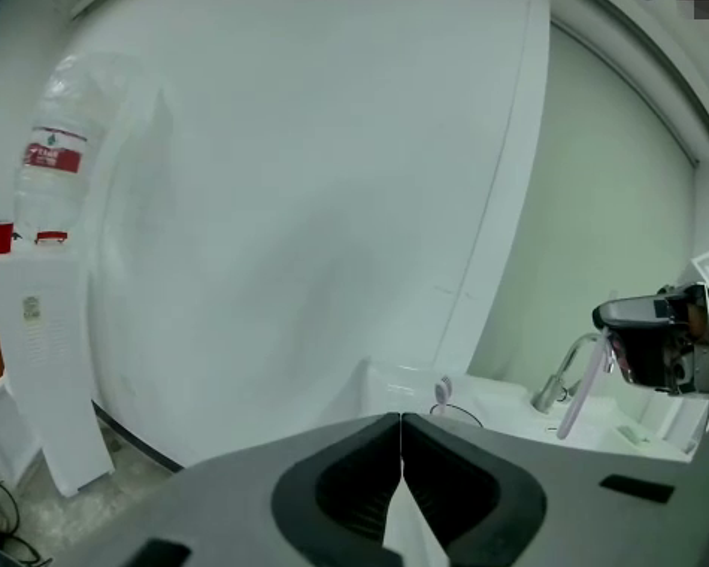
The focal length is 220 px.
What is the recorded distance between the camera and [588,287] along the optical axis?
1.853 ft

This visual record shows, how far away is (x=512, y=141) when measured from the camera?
441mm

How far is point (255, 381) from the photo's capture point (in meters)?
0.55

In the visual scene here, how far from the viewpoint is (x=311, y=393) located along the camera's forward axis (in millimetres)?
535

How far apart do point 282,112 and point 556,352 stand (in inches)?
44.88

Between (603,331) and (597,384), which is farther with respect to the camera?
(597,384)

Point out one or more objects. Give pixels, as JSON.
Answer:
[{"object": "cup", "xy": [447, 409]}]

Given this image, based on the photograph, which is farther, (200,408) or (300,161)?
(200,408)

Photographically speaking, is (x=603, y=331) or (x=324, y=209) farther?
(x=324, y=209)

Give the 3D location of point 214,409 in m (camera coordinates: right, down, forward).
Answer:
(-0.433, 0.360, 0.580)

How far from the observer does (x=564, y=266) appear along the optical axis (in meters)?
0.58

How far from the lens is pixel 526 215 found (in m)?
0.59

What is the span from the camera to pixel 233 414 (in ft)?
1.88

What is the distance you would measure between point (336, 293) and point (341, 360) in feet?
0.53

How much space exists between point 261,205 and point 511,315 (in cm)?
78.1

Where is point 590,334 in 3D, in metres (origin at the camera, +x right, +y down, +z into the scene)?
(0.574, 0.117, 0.361)

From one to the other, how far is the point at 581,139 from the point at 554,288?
63.0 cm

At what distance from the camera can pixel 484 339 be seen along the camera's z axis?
626 millimetres
